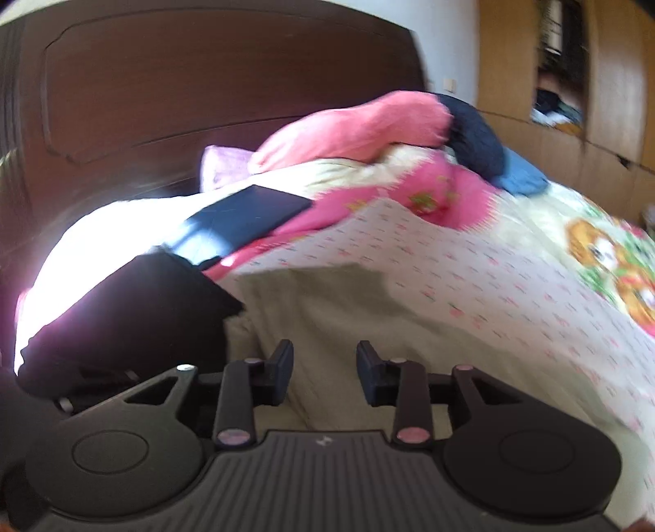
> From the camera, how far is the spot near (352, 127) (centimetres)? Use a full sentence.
Relative to the camera, the spot near (352, 127) sits at a depth of 56.2 cm.
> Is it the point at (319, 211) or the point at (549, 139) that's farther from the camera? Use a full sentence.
Of the point at (319, 211) and the point at (549, 139), the one farther from the camera is the point at (549, 139).
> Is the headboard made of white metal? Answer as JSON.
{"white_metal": false, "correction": "the headboard is dark brown and looks like wood"}
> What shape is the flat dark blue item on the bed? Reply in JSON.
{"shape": "rectangular"}
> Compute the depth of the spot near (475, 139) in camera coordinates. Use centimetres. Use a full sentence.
The spot near (475, 139) appears at a camera distance of 64.6 cm.
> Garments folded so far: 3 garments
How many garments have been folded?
3 garments
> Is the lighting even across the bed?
No, a bright patch on the left side of the bed is overexposed.
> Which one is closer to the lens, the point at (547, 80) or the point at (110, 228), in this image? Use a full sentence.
When the point at (547, 80) and the point at (110, 228) are compared by distance to the camera, the closer is the point at (110, 228).
